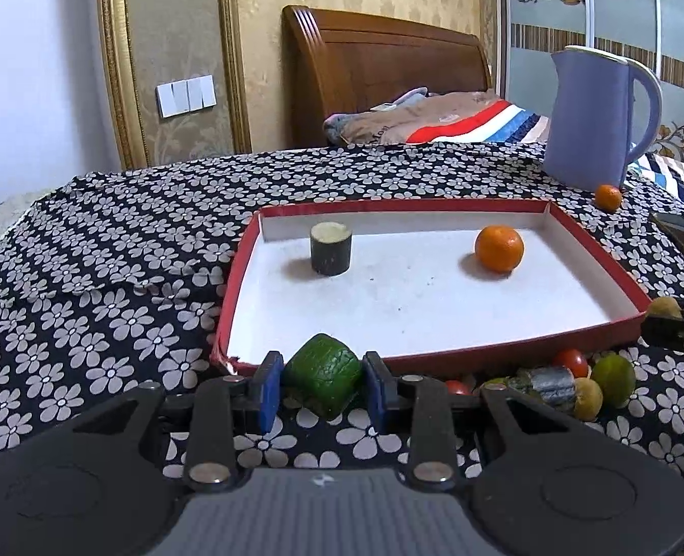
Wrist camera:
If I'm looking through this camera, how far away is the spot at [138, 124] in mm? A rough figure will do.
Around 793mm
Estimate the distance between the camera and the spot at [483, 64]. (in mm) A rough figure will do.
Around 2216mm
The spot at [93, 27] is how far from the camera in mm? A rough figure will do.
Around 632mm
